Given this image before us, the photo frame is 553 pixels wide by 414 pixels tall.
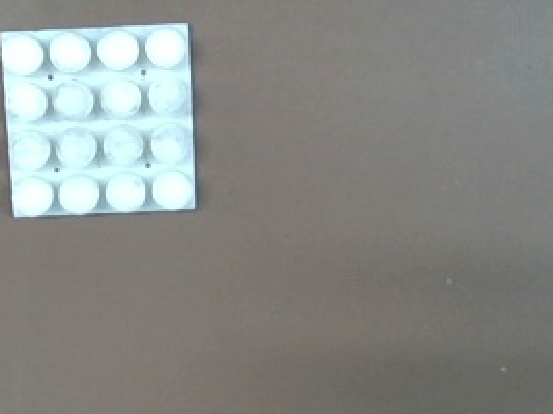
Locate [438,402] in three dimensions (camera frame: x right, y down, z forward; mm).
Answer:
(116, 144, 612)

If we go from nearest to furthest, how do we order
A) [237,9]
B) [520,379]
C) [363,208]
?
[237,9], [363,208], [520,379]

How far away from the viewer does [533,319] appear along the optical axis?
2.006 feet

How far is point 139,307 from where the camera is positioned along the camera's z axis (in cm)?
56.7

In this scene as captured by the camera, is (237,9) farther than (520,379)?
No

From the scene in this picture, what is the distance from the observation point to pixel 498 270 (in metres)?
0.601

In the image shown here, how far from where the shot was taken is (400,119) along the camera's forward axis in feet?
1.879

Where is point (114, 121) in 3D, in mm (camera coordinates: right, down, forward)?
(-110, -59, 537)

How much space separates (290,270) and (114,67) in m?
0.188

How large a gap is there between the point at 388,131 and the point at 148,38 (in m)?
0.178

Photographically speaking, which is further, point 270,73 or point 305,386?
point 305,386

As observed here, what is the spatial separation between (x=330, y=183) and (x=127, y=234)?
147 millimetres

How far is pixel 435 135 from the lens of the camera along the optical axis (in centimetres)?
57.8

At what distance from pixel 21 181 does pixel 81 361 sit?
0.138 m

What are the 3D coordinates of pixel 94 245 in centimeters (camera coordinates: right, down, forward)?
(-12.9, 2.7, 55.5)

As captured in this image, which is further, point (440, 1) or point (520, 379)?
point (520, 379)

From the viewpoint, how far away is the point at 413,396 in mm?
608

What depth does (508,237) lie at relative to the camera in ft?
1.963

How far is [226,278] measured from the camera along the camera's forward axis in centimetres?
57.3

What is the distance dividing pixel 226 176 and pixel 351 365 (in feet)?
0.544

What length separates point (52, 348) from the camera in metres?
0.562

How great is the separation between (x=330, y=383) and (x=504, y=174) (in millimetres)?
193

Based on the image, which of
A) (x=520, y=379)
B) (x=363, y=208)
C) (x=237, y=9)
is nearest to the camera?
(x=237, y=9)
